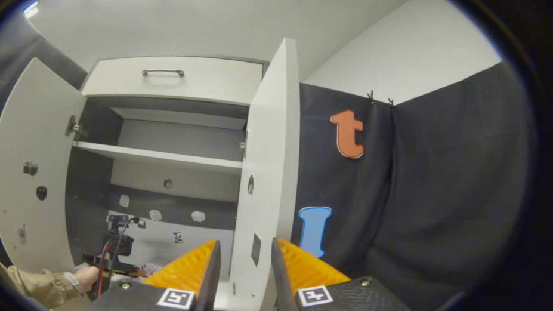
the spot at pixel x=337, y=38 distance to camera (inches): 62.4
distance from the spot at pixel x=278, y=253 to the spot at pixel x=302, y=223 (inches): 27.7
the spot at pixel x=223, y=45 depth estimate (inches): 67.1
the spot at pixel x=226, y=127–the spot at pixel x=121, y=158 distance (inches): 15.8
